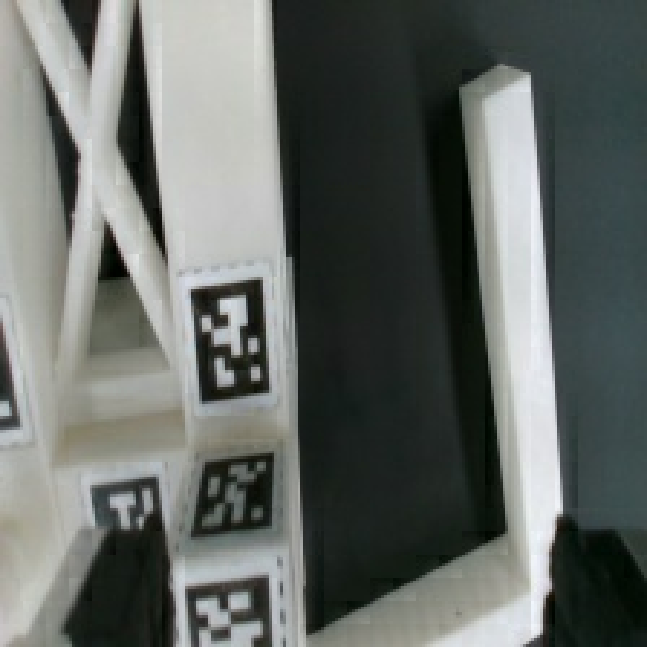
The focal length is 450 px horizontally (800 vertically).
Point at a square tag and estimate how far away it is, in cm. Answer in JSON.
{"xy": [226, 313], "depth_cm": 13.3}
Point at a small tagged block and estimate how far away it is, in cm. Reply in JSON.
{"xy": [15, 414], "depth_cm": 14.2}
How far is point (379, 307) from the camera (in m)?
0.238
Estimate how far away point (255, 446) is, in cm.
13.9
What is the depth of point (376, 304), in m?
0.237
